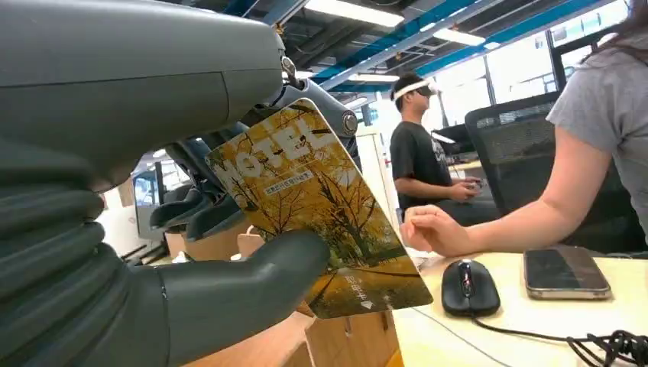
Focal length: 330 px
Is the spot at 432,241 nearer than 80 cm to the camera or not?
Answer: Yes.
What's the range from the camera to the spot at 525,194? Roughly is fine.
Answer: Approx. 80 cm.
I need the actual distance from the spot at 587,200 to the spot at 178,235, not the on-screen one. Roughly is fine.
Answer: Approx. 85 cm.
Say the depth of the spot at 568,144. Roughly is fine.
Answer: Approx. 54 cm.
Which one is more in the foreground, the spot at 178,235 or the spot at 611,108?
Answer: The spot at 611,108.
